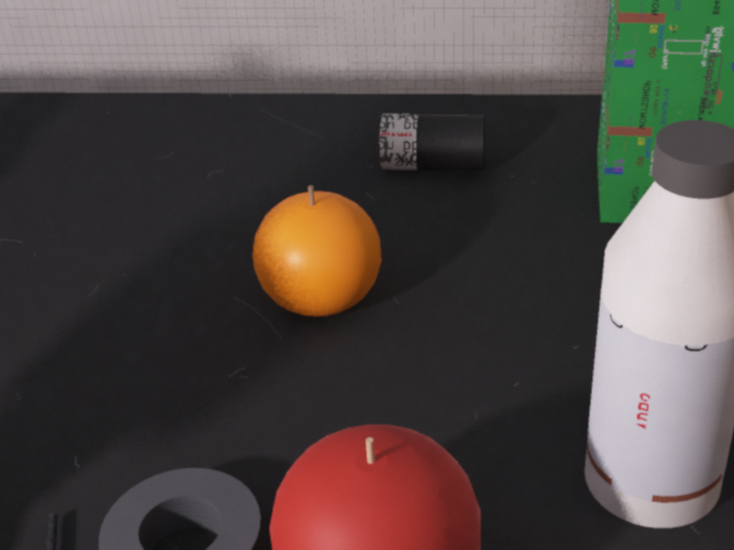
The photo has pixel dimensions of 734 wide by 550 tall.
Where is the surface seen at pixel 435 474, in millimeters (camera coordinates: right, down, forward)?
(24, 69, 384)

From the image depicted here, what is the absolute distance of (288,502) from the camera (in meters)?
0.386

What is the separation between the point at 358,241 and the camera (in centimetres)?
53.1

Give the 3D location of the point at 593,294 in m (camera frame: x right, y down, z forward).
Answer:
(0.116, 0.010, 0.563)

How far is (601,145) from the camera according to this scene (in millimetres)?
634

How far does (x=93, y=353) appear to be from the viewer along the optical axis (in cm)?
54.8

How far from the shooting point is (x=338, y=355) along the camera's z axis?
1.760 feet

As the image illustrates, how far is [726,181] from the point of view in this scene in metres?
0.360

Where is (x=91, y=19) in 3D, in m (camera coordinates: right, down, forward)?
(-0.266, -0.248, 1.079)

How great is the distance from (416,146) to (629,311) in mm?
281

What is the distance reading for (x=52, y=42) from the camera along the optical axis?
3.603ft

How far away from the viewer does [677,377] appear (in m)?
0.393

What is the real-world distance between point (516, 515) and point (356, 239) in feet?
0.508

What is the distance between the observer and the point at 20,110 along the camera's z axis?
2.479ft

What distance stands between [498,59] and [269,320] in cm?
57.7
